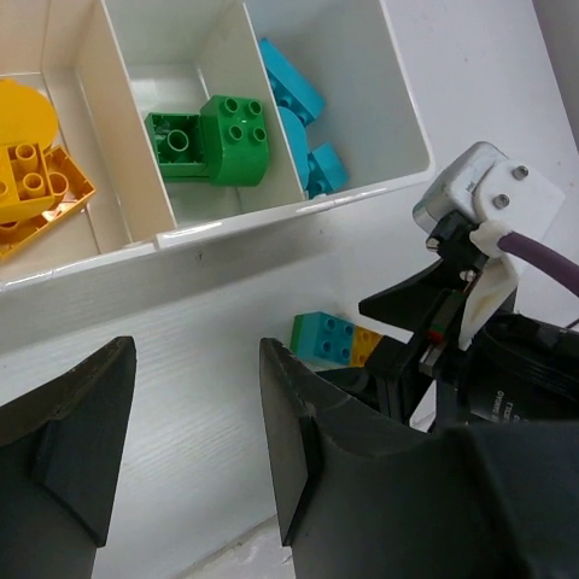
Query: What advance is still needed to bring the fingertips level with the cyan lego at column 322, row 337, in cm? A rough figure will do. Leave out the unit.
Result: 10
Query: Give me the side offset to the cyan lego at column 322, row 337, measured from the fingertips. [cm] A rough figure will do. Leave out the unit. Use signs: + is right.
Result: +7
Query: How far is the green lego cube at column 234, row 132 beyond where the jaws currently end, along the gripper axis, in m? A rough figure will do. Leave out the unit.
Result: 0.16
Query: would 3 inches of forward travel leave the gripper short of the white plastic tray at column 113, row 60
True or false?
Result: True
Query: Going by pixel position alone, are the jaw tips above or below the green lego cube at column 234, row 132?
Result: Below
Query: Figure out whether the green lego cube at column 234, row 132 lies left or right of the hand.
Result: right
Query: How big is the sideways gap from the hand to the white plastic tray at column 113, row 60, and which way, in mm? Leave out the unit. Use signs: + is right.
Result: -48
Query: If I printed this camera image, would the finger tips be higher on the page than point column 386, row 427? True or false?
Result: True
